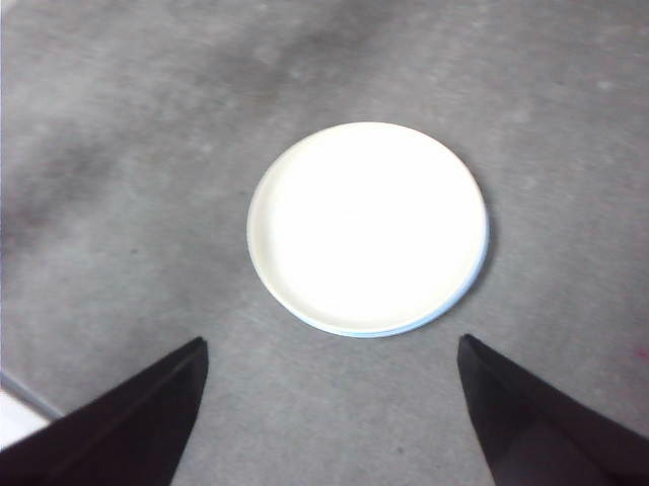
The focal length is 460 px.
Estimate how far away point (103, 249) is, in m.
0.467
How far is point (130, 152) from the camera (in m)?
0.521
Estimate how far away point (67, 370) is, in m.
0.415
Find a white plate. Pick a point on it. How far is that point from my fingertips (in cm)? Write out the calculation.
Where the fingertips would meet: at (336, 351), depth ≈ 12.3 cm
White plate: at (367, 228), depth ≈ 42.4 cm
Ahead = object depth - fingertip depth = 42.4 - 12.3 = 30.1 cm
Right of the fingertips ≈ 3.2 cm
Down from the fingertips ≈ -4.2 cm
Distance = sqrt(ahead^2 + right^2 + down^2) = sqrt(30.1^2 + 3.2^2 + (-4.2)^2) = 30.6 cm
